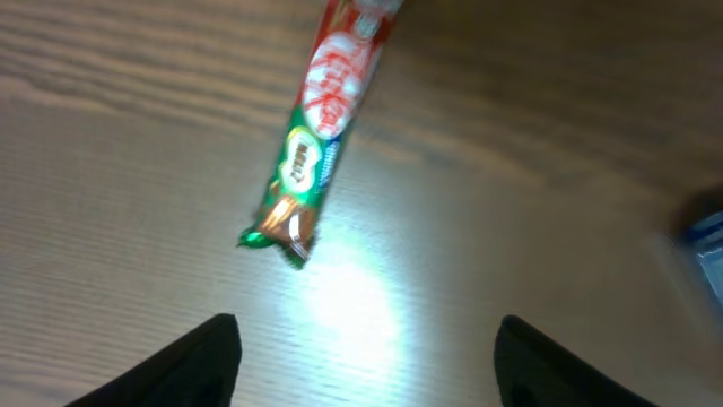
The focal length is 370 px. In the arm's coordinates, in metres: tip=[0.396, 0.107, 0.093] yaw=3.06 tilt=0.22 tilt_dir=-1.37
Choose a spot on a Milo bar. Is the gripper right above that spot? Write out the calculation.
Milo bar: pixel (357, 22)
Where the gripper would land: (374, 221)
Gap right in the image ≈ -0.008 m
Gap up in the image ≈ 0.092 m
Image right, in the arm's axes = (cos(yaw), sin(yaw)) = (cos(3.06), sin(3.06)) = (-0.997, 0.082)
Image up, in the arm's axes = (-sin(yaw), cos(yaw)) = (-0.082, -0.997)
Move = gap right × image right + gap up × image up = -0.008 × (-0.997, 0.082) + 0.092 × (-0.082, -0.997) = (0.000, -0.092) m
New position = tip + move = (0.396, 0.107) + (0.000, -0.092) = (0.396, 0.015) m
Distance to move = √(0.000² + (-0.092)²) = 0.092 m
Lined up (within 0.02 m)? 0.092 ≥ 0.02, so no
